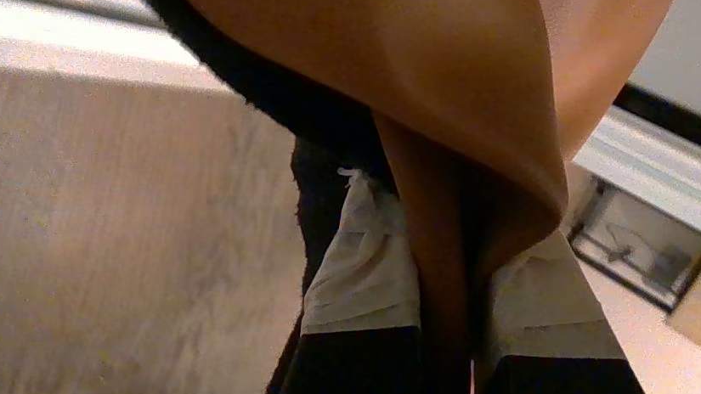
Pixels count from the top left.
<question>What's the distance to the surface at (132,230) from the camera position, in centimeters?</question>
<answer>41.2</answer>
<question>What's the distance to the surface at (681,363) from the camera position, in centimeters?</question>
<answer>237.2</answer>
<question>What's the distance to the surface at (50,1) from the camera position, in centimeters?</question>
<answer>22.0</answer>
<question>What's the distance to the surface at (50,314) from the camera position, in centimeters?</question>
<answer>39.2</answer>
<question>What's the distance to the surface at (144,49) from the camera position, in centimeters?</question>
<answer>26.6</answer>
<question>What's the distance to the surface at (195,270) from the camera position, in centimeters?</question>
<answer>49.1</answer>
